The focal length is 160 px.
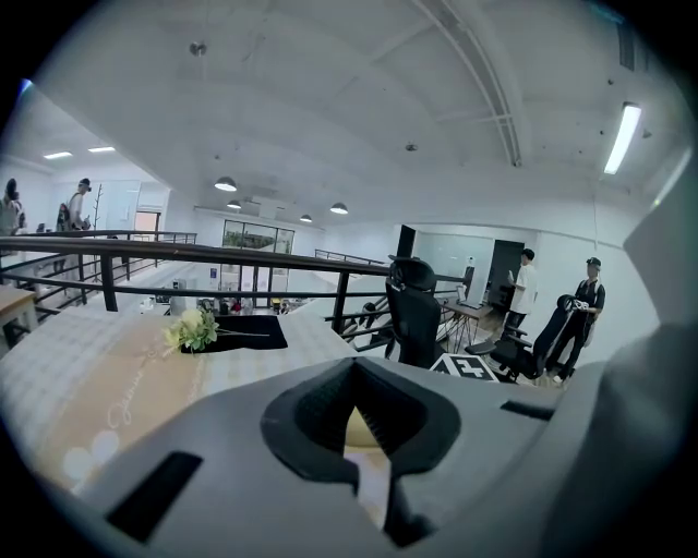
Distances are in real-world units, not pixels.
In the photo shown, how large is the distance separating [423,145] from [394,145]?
629mm

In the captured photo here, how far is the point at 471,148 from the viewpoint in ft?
7.789

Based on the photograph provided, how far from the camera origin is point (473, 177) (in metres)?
2.871

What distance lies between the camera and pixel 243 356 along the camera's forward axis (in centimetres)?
40.1

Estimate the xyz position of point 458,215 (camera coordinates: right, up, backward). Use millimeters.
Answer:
(2339, 1353, -3106)

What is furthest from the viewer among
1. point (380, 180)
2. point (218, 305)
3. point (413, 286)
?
point (218, 305)

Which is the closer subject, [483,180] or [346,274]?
[346,274]

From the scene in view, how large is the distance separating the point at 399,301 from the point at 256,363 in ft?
2.556

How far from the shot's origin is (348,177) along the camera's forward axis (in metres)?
4.585

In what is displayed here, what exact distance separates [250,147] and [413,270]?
15.659 feet

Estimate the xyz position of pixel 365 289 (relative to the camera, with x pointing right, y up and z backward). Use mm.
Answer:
(289, -239, -3204)

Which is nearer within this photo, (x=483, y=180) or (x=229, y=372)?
(x=229, y=372)

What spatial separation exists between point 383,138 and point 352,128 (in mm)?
679

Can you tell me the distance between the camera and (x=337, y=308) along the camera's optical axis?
116.8 cm

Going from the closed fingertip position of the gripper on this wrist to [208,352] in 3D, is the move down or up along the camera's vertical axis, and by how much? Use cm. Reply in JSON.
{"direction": "down", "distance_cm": 16.4}

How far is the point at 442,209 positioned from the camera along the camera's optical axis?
3.410 meters

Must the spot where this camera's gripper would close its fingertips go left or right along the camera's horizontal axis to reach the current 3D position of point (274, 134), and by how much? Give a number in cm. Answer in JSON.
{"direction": "left", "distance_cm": 169.4}

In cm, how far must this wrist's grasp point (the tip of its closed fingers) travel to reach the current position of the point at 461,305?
214.1

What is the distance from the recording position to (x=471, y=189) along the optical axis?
2.868 m

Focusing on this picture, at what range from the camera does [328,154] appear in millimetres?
3562

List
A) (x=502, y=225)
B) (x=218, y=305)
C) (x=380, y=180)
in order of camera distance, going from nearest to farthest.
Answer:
(x=502, y=225) < (x=380, y=180) < (x=218, y=305)

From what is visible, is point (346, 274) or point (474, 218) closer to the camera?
point (346, 274)

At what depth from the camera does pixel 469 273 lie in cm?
295.9

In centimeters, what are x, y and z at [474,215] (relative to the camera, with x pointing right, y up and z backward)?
(254.9, 128.0, -282.1)

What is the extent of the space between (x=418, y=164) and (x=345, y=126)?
1973 mm

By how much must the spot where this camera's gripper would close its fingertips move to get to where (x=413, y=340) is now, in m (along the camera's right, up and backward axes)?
(0.354, -0.314, -0.776)

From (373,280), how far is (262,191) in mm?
5463
